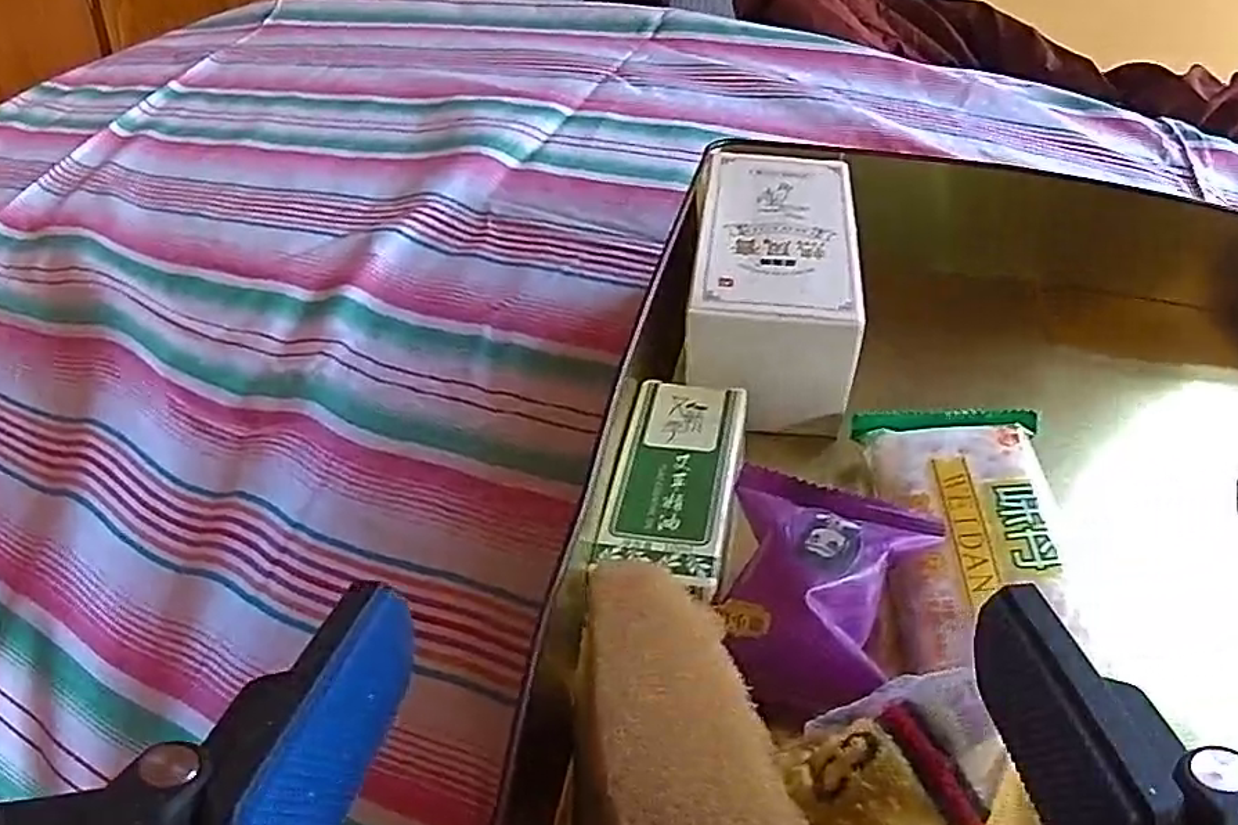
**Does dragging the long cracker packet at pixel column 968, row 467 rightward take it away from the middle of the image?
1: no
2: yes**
2

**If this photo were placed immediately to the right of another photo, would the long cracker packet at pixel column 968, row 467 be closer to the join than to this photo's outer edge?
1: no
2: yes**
1

